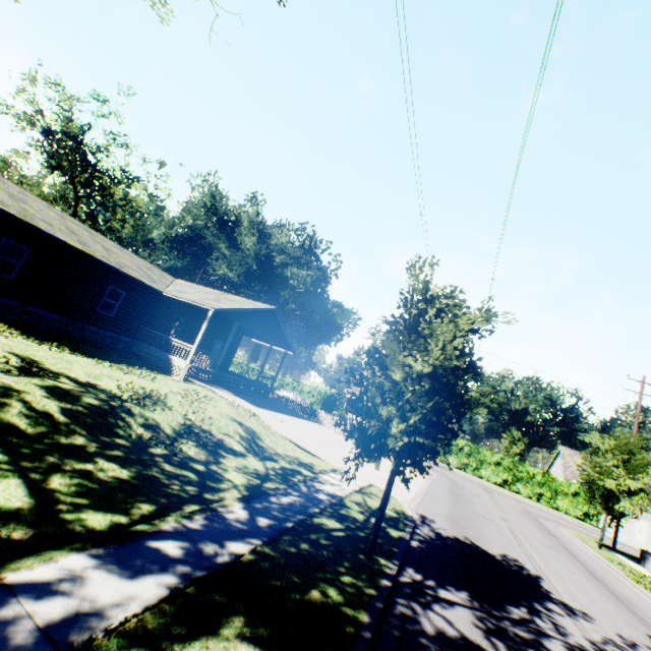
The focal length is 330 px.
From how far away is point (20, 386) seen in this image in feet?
24.2

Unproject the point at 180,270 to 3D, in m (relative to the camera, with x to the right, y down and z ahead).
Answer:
(-31.45, -12.03, 70.62)

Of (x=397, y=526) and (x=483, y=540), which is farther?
(x=483, y=540)

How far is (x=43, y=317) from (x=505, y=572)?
21.7 metres

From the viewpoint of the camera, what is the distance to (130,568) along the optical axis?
3955mm

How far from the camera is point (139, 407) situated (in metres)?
9.41

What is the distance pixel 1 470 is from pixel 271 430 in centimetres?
1093

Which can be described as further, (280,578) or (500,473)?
(500,473)

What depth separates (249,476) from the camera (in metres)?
9.05

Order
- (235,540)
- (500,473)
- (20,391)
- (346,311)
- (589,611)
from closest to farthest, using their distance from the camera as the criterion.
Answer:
(235,540), (20,391), (589,611), (500,473), (346,311)

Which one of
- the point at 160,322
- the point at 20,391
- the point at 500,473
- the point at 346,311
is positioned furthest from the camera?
the point at 346,311

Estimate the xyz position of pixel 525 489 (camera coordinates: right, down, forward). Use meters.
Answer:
(21.53, 17.70, 35.06)

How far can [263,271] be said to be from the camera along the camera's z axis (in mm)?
72438

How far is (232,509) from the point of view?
256 inches

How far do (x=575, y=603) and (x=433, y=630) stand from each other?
22.3 feet

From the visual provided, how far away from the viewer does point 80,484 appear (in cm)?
541

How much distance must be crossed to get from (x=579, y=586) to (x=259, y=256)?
2619 inches

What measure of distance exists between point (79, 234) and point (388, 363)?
19.5 m

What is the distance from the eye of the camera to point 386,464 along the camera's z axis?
68.2ft

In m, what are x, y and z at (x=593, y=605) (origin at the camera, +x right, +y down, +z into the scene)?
(7.66, 8.00, 9.30)

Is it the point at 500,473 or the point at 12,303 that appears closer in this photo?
the point at 12,303

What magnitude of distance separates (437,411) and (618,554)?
24.3m

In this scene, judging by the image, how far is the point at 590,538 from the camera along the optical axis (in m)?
22.4
